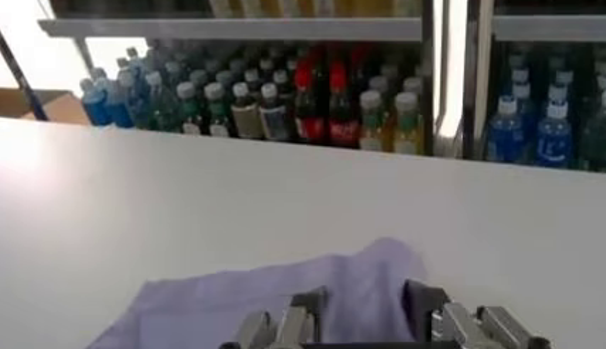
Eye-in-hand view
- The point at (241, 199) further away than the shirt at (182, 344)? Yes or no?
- Yes.
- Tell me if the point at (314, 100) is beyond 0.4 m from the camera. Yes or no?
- Yes.
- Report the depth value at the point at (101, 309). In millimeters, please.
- 261 mm.
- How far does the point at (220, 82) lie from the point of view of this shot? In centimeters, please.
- 108.8 cm.
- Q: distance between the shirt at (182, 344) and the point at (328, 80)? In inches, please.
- 31.2 in.
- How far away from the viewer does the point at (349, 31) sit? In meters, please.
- 0.824 m.
